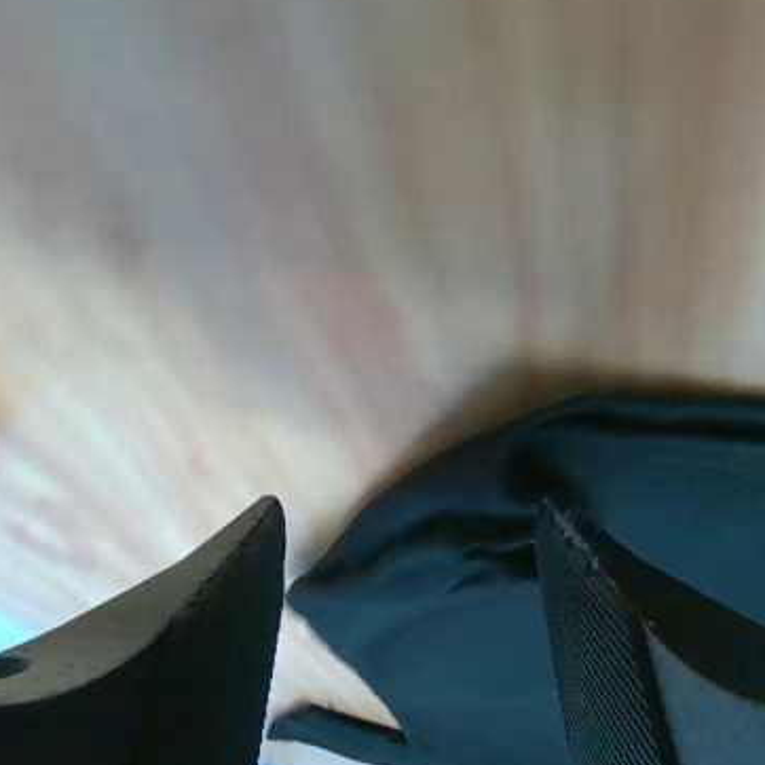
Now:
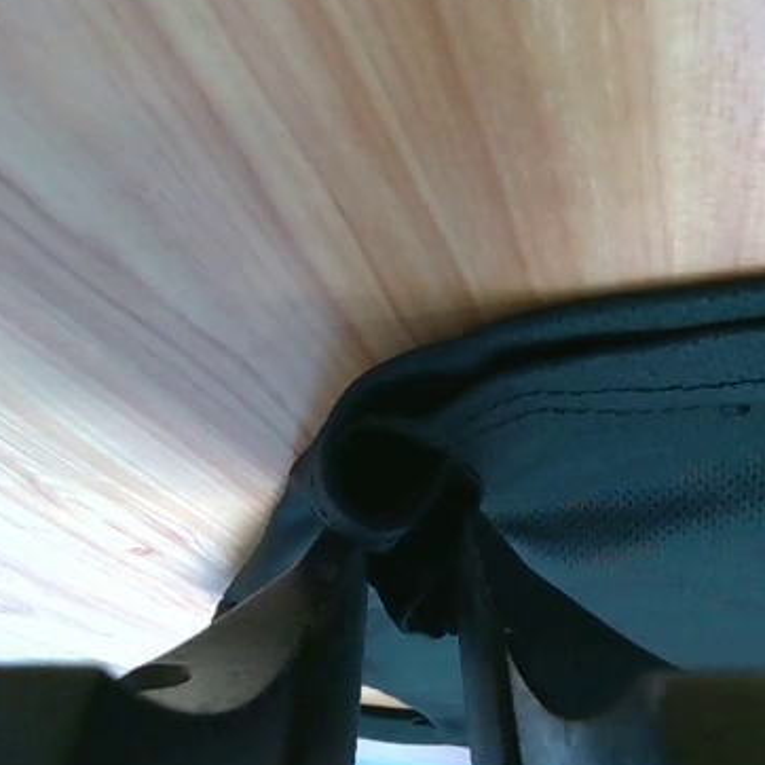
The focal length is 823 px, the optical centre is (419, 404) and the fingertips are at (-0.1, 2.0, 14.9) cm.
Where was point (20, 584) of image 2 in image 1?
[106, 538]
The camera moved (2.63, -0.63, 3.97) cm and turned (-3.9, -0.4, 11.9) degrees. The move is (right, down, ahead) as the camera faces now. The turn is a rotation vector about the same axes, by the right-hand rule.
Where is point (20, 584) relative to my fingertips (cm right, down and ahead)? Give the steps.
In image 1: (106, 538)
Lens distortion: small
Corrected for the turn = (106, 538) rotated by (3.9, 0.4, -11.9) degrees = (144, 541)
Shift in x = 144 - 20 = 124 px
Pixels from centre = 144 - 419 = -275 px
Depth = (focal length * move right - pixels from centre * move ahead) / shift = (823 * 2.63 - (-275) * 3.97) / 124 = (2164.49 - (-1091.75)) / 124 = 3256.24 / 124 = 26.3 cm
Right of the camera ~ -12.9 cm
Down from the camera ~ 5.8 cm
Offset = (right, down, depth) - fingertips = (-12.9, 5.8, 26.3) - (-0.1, 2.0, 14.9) = (-12.8, 3.8, 11.4) cm
Between the fingers? no
